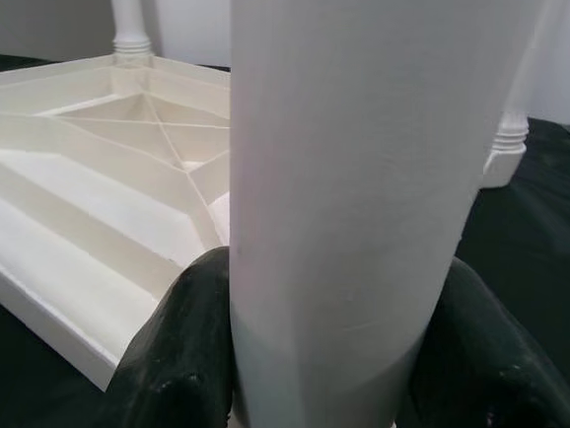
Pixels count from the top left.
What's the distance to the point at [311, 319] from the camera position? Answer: 5.6 centimetres
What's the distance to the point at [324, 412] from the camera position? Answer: 6.3 centimetres
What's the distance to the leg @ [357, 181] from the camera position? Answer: 5.0 centimetres
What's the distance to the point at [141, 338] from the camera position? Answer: 6.1 centimetres
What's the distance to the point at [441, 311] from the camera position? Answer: 6.5 centimetres
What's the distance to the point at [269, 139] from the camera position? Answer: 5.2 centimetres
